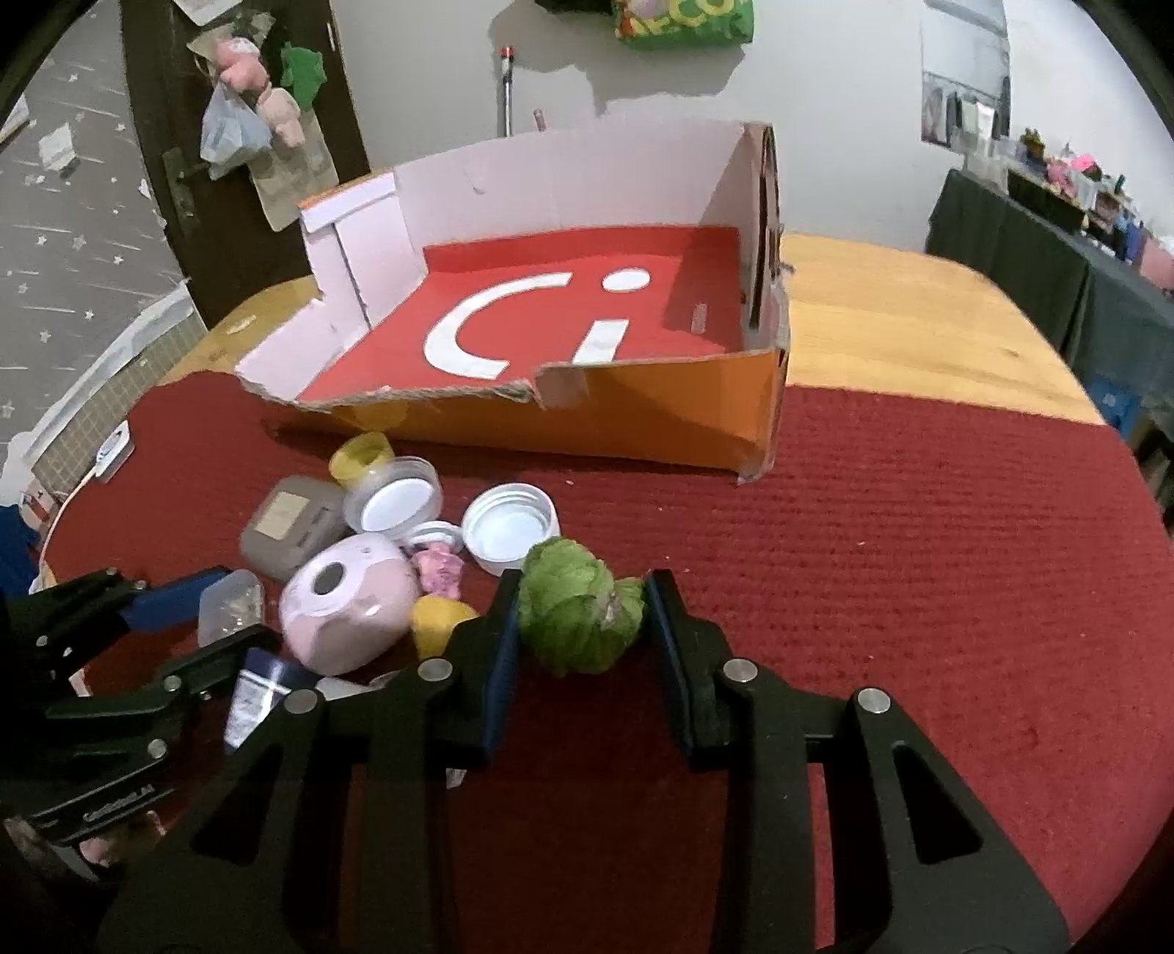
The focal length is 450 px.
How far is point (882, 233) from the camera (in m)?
0.95
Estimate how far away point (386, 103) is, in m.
1.04
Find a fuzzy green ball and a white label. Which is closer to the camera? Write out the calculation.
Fuzzy green ball: at (580, 617), depth: about 9.8 cm
White label: at (287, 508), depth: about 16.0 cm
Depths: 9.8 < 16.0
Closer to the camera: fuzzy green ball
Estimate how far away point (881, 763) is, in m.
0.05
